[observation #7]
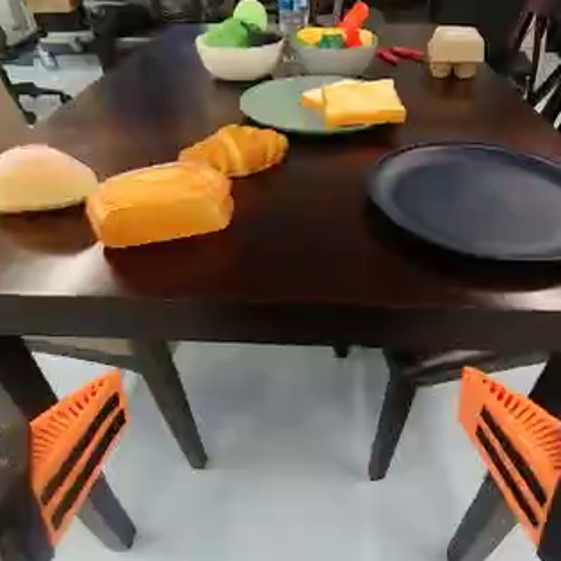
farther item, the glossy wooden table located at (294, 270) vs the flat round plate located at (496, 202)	The flat round plate.
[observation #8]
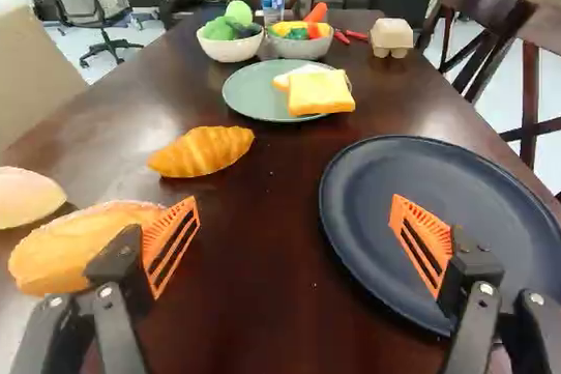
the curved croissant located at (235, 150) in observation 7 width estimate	66 mm.
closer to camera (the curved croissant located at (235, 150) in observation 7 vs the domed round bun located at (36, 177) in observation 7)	The domed round bun.
